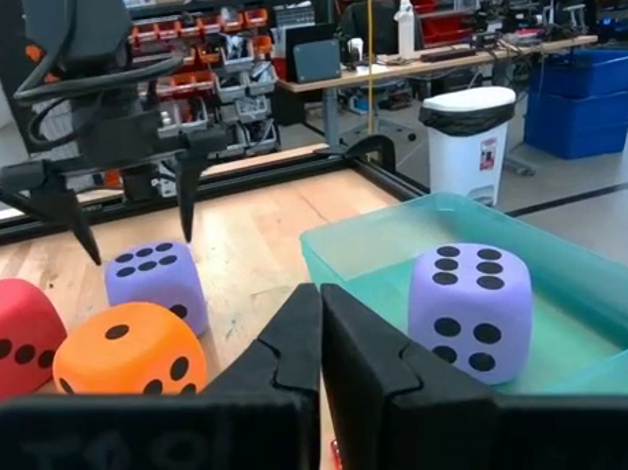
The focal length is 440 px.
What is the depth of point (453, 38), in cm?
345.1
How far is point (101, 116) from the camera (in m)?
0.317
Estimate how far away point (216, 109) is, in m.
2.661
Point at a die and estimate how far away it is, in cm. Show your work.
Location: (155, 282)
Endpoints: (111, 262), (203, 294)
Span in the image = √((203 - 111)² + (294 - 262)²) = 97 px
Physical span ≈ 9.3 cm
Distance from the camera = focal length · physical span / span in the image = 440 · 9.3 / 97 = 42.2 cm
